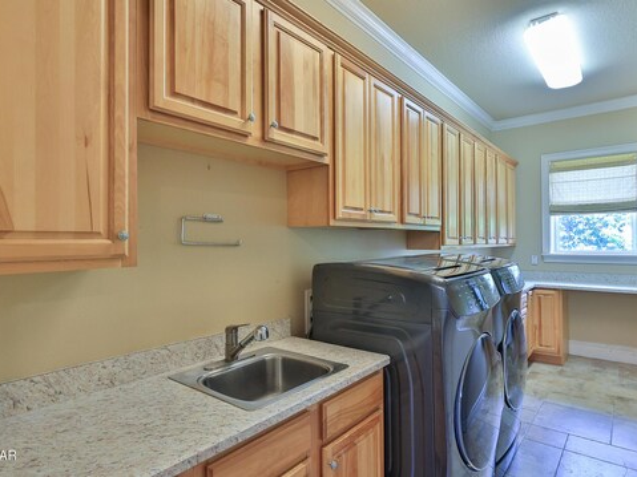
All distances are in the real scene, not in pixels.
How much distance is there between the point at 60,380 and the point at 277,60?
1335 millimetres

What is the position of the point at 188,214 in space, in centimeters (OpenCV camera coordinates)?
(-52, -10, 159)

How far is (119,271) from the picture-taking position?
1.39m

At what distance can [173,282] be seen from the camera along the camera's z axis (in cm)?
155

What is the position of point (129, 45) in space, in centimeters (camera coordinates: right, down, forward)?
(-52, -54, 110)

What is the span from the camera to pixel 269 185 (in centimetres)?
192

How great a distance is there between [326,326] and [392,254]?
113 cm

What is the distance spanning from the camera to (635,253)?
12.3 feet

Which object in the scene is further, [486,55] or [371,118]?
[486,55]

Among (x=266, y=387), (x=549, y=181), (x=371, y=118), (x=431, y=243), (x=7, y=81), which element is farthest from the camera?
(x=549, y=181)

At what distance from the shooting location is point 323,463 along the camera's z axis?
130cm

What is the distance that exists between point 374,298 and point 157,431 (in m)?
0.98

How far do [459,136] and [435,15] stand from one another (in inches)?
37.8

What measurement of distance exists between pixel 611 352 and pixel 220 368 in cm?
438

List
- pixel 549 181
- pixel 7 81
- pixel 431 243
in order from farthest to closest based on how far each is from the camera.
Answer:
pixel 549 181
pixel 431 243
pixel 7 81

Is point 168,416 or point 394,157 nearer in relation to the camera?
point 168,416

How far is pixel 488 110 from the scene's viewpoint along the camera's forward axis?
4302 mm

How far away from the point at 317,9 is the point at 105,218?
187cm

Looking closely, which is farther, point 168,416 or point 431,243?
point 431,243

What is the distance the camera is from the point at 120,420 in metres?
1.10

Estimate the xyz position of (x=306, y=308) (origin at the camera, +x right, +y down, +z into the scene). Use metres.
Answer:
(-0.06, 0.39, 2.09)

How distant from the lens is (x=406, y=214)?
233 centimetres

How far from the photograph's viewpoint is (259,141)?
1.47 meters
